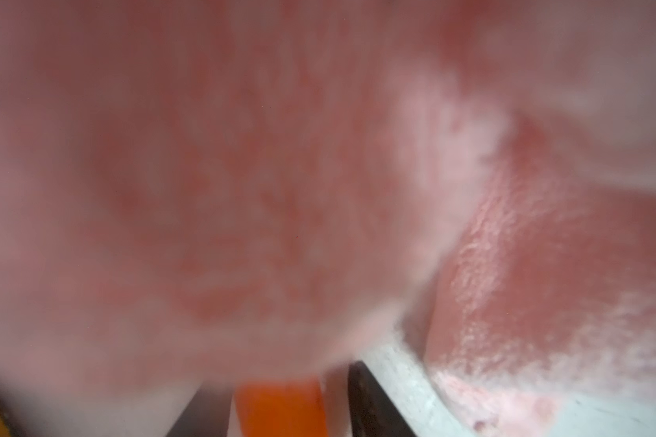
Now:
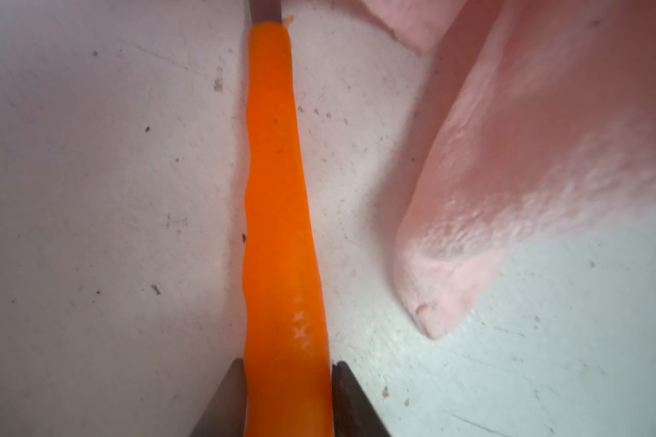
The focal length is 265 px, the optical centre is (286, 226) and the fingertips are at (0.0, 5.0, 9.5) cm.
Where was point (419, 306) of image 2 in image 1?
[476, 423]
